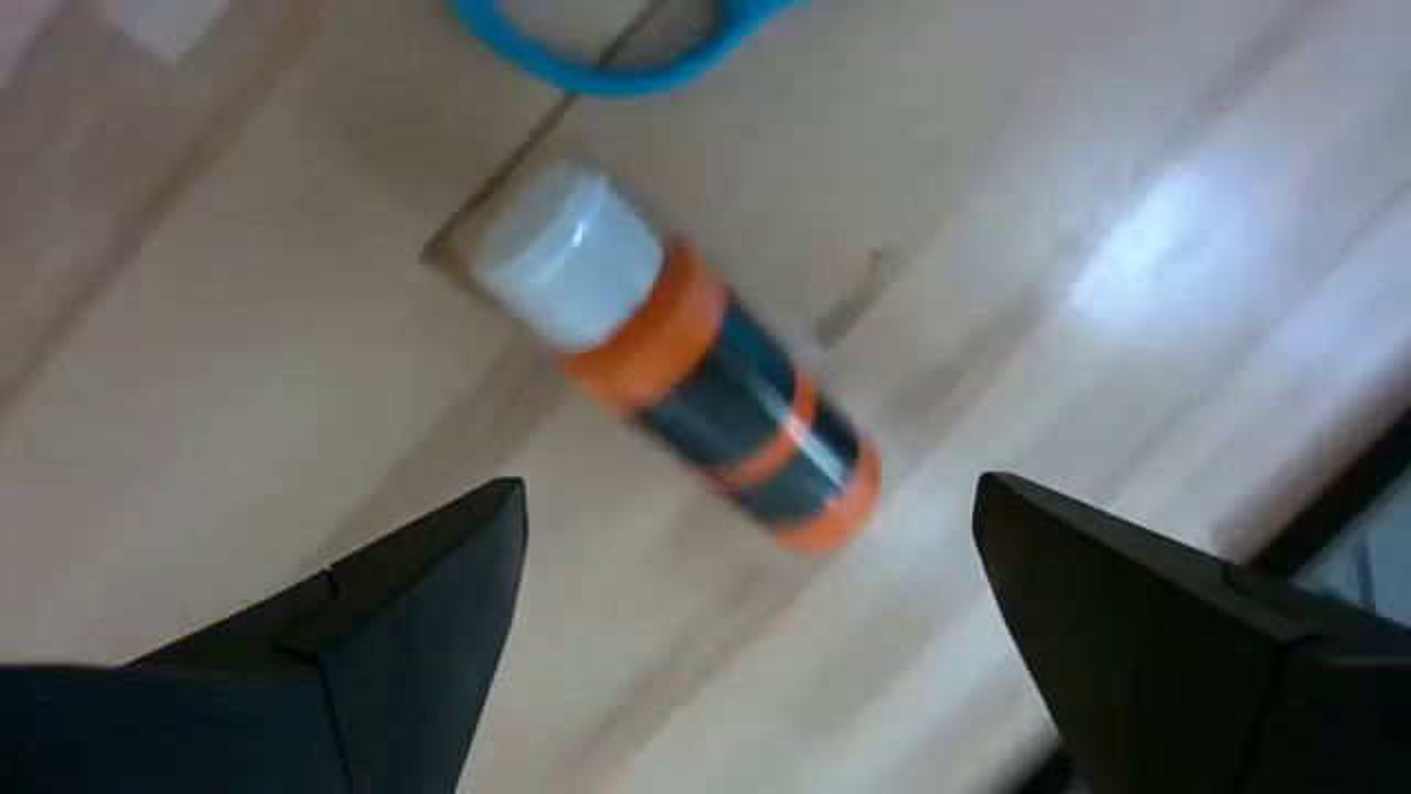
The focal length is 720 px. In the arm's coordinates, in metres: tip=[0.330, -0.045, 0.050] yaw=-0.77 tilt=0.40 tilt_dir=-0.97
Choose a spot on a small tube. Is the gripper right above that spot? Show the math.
Small tube: pixel (673, 384)
Where the gripper would land: (692, 422)
Error right in the picture: about -0.004 m
Error up in the picture: about 0.009 m
Picture right, in the arm's axes = (cos(yaw), sin(yaw)) = (cos(-0.77), sin(-0.77)) = (0.718, -0.696)
Picture up, in the arm's axes = (-sin(yaw), cos(yaw)) = (0.696, 0.718)
Move = error right * picture right + error up * picture up = -0.004 * (0.718, -0.696) + 0.009 * (0.696, 0.718) = (0.003, 0.009) m
Goal = tip + move = (0.330, -0.045) + (0.003, 0.009) = (0.333, -0.036) m
Distance to move = sqrt(0.003^2 + 0.009^2) = 0.009 m
Lined up (within 0.02 m)? 0.009 < 0.02, so yes
